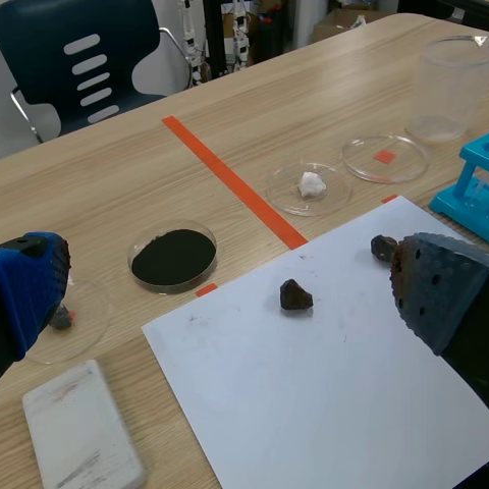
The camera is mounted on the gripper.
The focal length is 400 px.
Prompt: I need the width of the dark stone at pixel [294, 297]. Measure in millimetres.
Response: 24 mm

